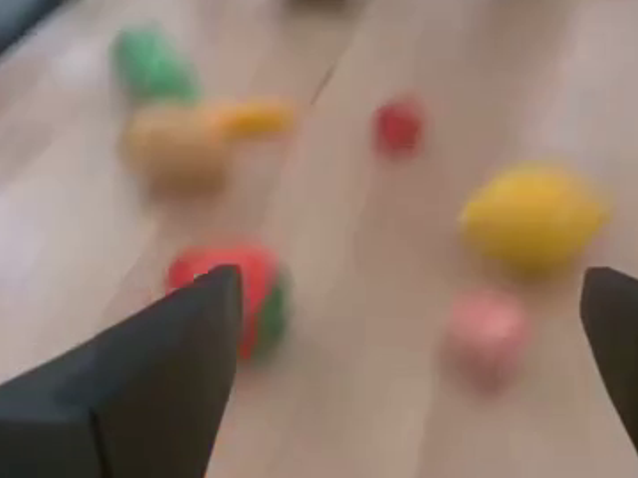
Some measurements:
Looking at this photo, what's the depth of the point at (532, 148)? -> Close to 30.3 centimetres.
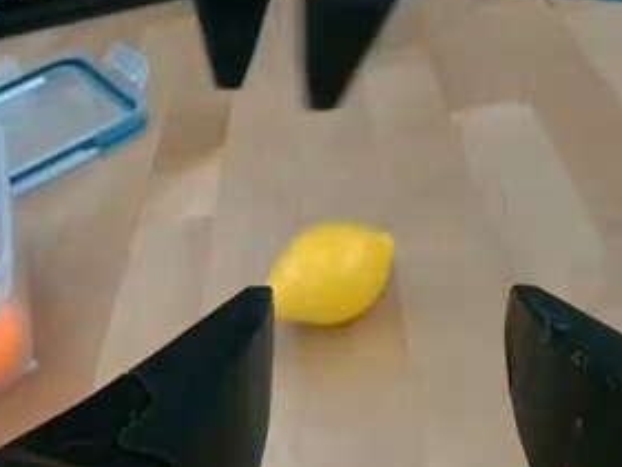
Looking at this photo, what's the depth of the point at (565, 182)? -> Close to 35.3 centimetres.
